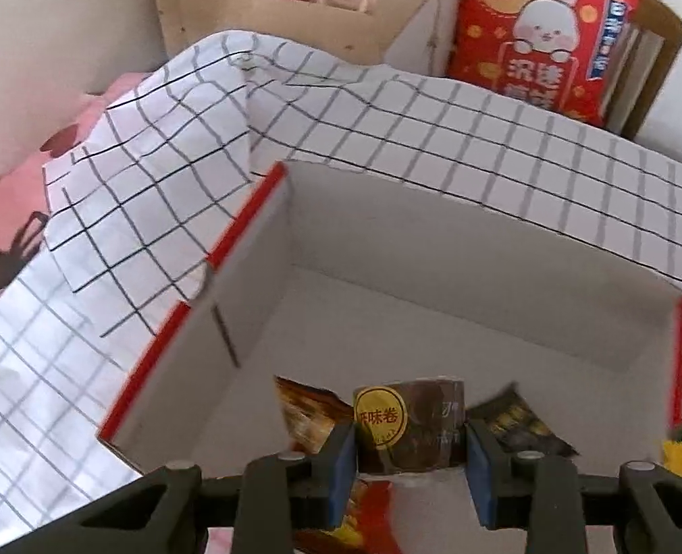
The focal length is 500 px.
The distance between the lens and point (76,90) is 22.0 inches.
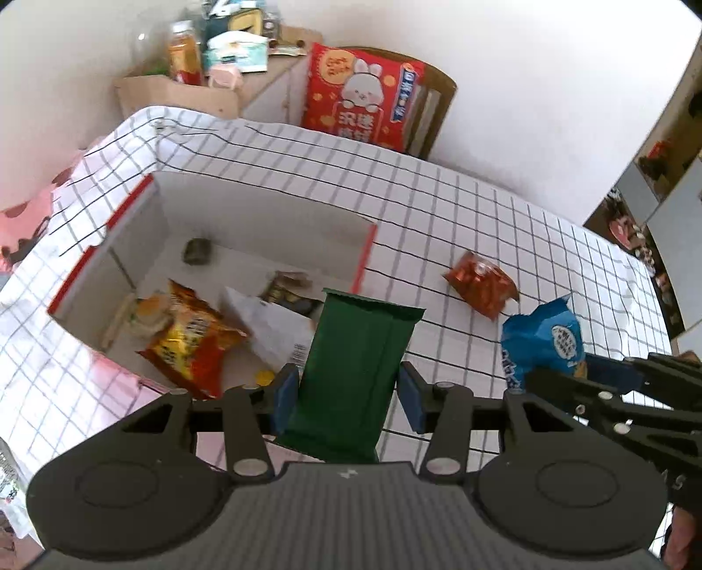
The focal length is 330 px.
The distance between the lens and point (541,128) is 37.3 inches.
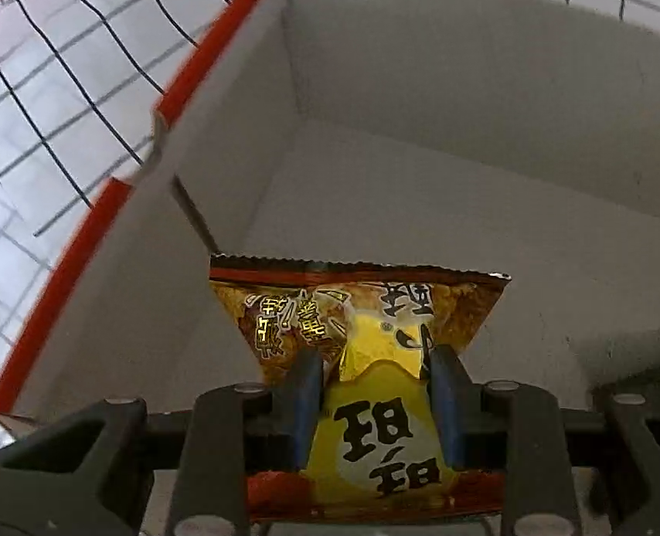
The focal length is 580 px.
The distance between the lens and point (542,80) is 8.9 inches.
